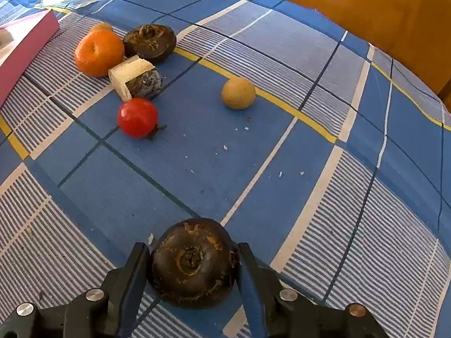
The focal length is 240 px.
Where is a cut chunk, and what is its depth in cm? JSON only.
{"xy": [137, 77], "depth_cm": 14.4}
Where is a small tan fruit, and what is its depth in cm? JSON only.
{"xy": [238, 93], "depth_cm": 15.6}
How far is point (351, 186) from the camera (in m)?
0.14
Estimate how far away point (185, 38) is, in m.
0.20
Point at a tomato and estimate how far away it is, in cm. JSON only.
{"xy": [137, 118], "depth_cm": 14.1}
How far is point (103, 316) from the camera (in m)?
0.07
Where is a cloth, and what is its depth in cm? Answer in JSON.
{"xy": [333, 75], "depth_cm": 18.7}
